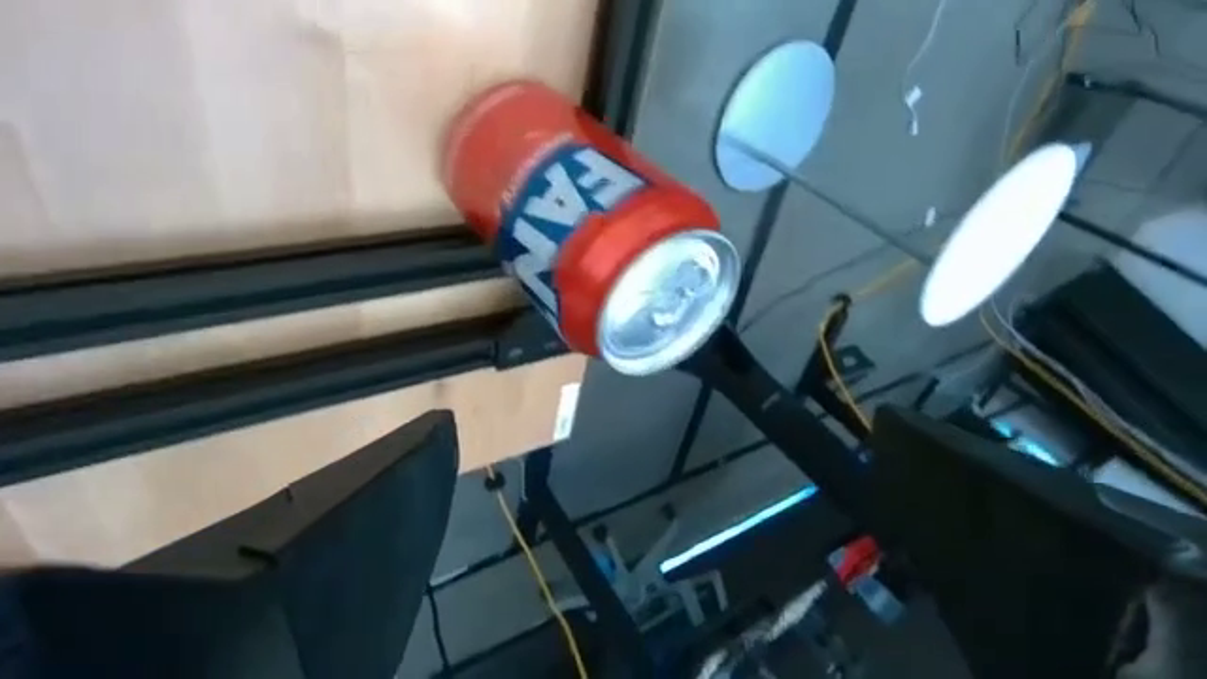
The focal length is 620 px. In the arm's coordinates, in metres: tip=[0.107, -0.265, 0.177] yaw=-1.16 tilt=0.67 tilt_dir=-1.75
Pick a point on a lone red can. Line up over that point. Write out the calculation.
Lone red can: at (587, 246)
Where the gripper would land: (346, 103)
Gap right in the picture ~ 0.057 m
Gap up in the picture ~ -0.039 m
Picture right, in the arm's axes = (cos(yaw), sin(yaw)) = (cos(-1.16), sin(-1.16)) = (0.399, -0.917)
Picture up, in the arm's axes = (-sin(yaw), cos(yaw)) = (0.917, 0.399)
Move = gap right * picture right + gap up * picture up = 0.057 * (0.399, -0.917) + (-0.039) * (0.917, 0.399) = (-0.013, -0.068) m
New position = tip + move = (0.107, -0.265) + (-0.013, -0.068) = (0.094, -0.333) m
Distance to move = sqrt((-0.013)**2 + (-0.068)**2) = 0.069 m
Lined up to begin with (within 0.02 m)? 0.069 >= 0.02, so no
